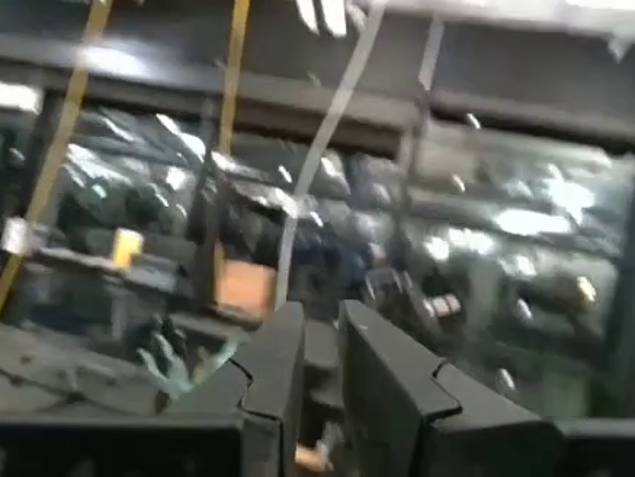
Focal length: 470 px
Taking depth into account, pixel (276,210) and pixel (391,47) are 4.5 feet apart.
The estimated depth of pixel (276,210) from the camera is 11.1 feet.
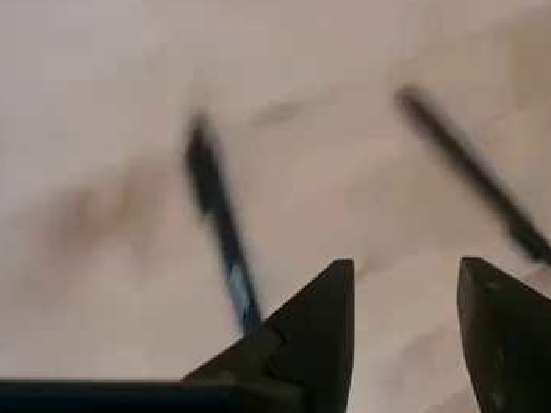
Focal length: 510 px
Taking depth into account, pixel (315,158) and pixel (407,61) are 0.2 feet apart.
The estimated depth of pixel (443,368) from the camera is 0.9 feet.
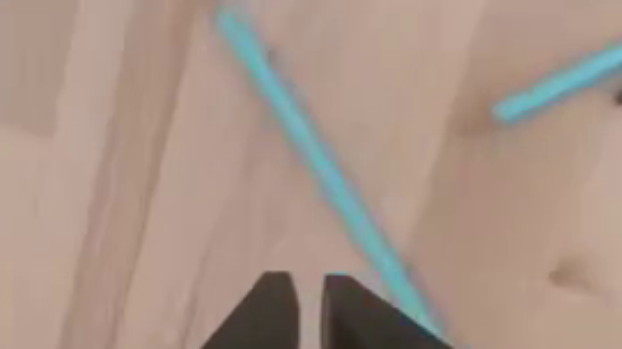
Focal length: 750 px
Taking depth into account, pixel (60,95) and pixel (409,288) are 0.5 feet apart.
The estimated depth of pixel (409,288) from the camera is 0.9 feet.
